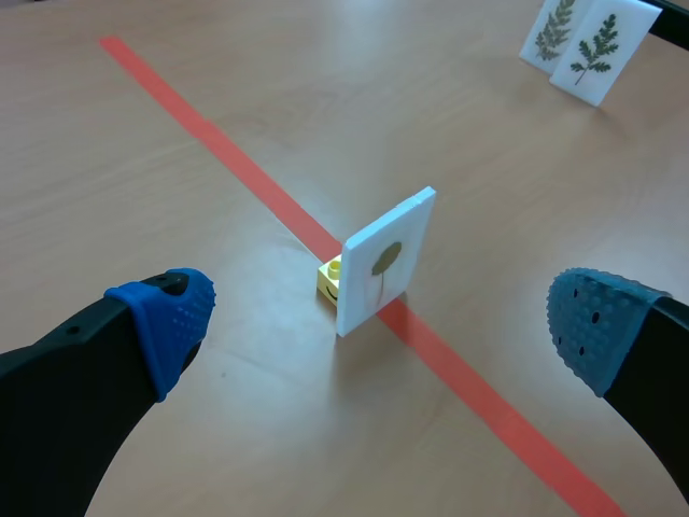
distance from camera to pixel column 628, row 97? (in inches) Roughly is fine.
18 inches.
Estimate the camera's range to pixel column 160, row 432. (in inches) Roughly is fine.
8 inches.
What distance is pixel column 660, row 133 from the camera at? (in inches) Roughly is fine.
17 inches.
What's the difference between how far pixel column 565, row 129 is and how far pixel column 47, row 127 is from the camera? (in inches) Roughly is fine.
3 inches.
depth of pixel column 309, row 237
(in inches) Roughly is fine.
11 inches.
